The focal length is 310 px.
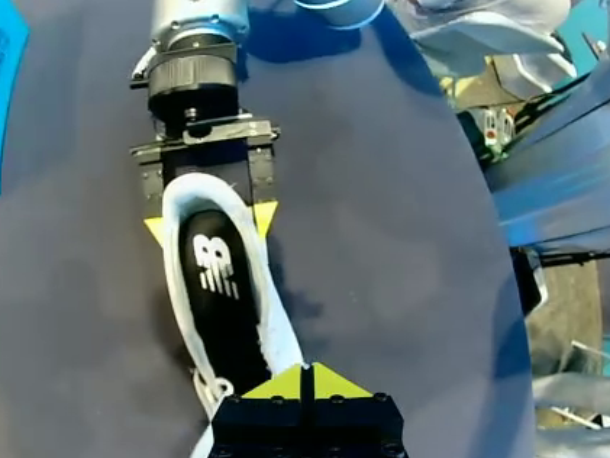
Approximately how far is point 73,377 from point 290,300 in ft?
0.87

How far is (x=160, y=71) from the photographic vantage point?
179mm

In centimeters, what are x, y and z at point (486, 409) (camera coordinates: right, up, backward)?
(24.3, -23.7, -30.4)

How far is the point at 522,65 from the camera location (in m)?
1.28

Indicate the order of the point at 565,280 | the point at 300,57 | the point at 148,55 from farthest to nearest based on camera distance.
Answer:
the point at 565,280 > the point at 300,57 > the point at 148,55

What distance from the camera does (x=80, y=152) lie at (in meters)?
0.29

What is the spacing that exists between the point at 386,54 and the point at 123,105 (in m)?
0.36

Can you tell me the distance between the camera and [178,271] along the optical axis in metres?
0.22

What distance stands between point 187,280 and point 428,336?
0.26 meters

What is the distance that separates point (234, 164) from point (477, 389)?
401mm

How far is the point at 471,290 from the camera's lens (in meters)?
0.33

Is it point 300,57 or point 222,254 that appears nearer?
point 222,254

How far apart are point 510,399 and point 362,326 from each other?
27.0cm

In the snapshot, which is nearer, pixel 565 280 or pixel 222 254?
pixel 222 254

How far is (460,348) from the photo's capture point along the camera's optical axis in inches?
12.37

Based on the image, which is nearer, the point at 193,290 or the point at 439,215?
the point at 193,290

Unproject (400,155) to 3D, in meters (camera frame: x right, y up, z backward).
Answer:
(0.114, 0.089, -0.350)

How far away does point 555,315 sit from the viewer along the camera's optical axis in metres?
1.23

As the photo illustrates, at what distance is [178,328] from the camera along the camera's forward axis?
27.2cm

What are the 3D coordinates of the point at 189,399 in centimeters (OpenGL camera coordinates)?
(-11.7, -16.9, -25.7)

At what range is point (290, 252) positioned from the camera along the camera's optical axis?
0.30 metres

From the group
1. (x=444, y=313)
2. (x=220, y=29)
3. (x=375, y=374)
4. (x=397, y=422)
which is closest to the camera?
(x=397, y=422)

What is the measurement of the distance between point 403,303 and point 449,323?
6.9 cm
